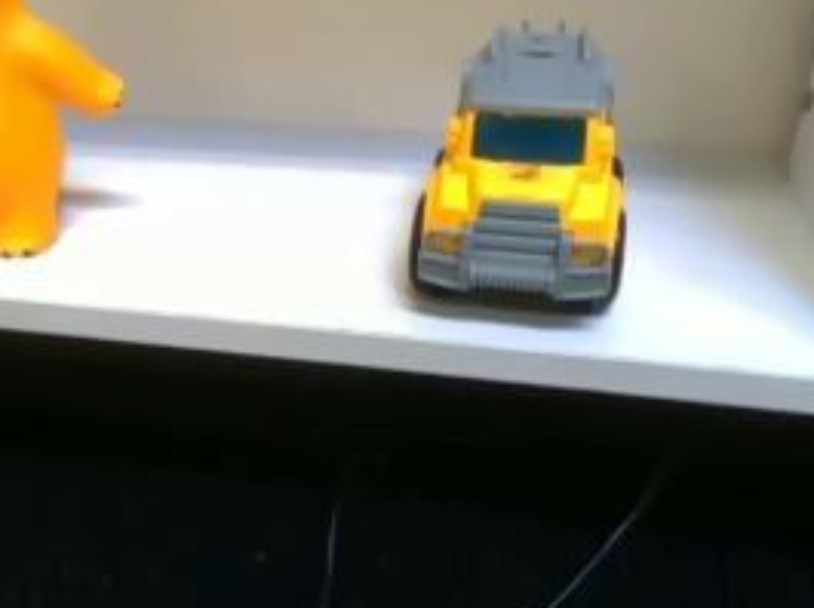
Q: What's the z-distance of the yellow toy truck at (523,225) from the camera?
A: ~28.0 cm
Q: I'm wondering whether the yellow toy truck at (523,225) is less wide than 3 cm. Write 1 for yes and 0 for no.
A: 0
